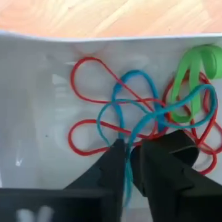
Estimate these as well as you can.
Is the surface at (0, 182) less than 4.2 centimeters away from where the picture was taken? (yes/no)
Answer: No
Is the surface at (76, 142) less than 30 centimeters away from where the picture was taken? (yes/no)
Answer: Yes
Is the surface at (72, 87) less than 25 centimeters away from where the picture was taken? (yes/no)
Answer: Yes
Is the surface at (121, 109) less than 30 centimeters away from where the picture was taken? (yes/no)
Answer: Yes
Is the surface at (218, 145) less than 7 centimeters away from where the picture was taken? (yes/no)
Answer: No
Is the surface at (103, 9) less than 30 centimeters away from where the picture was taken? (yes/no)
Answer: Yes
